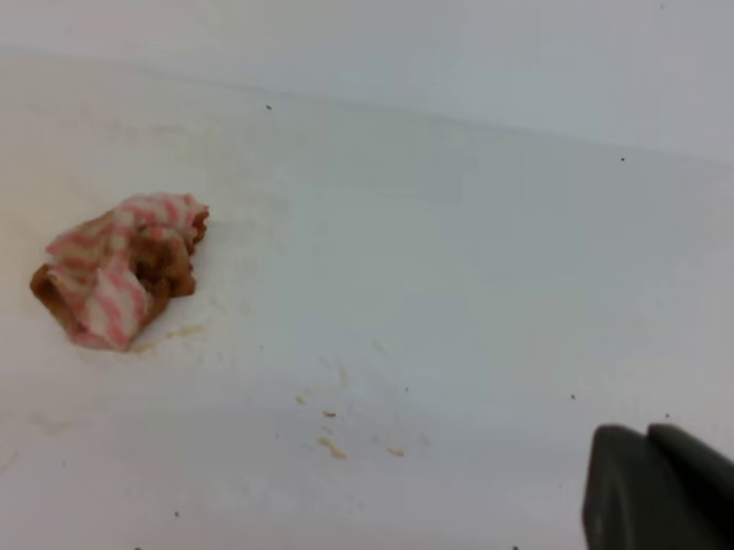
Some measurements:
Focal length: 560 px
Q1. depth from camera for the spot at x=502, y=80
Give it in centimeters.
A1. ~53.1 cm

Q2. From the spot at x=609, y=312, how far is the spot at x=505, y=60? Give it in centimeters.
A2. ~25.0 cm

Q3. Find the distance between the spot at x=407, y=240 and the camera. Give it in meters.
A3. ~0.450 m

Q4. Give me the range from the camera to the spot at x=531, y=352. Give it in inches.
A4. ~15.0 in

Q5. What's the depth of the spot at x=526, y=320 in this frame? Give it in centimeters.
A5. ~40.6 cm

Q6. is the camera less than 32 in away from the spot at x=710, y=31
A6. Yes

